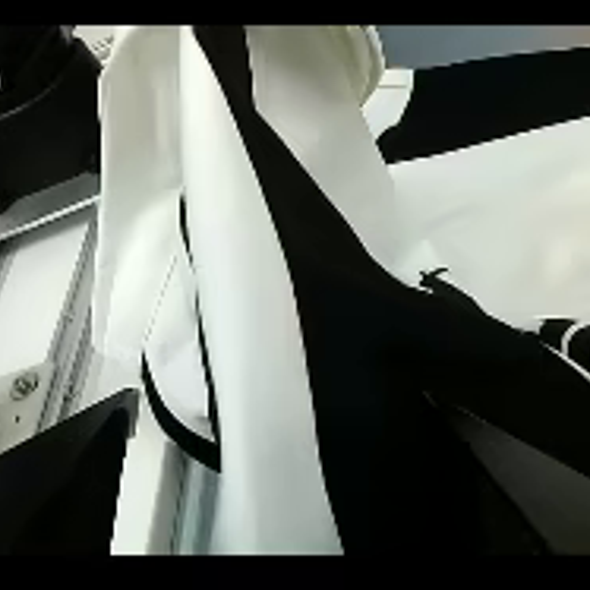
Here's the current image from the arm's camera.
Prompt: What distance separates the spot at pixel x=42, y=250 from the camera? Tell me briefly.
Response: About 614 mm from the camera.

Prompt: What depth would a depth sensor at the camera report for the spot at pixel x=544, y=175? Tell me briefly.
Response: 380 mm or so.

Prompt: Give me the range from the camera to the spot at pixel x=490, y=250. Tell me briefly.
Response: Maybe 363 mm.

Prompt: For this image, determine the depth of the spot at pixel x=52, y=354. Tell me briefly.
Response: About 499 mm.

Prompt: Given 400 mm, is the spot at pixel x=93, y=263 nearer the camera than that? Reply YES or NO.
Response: NO

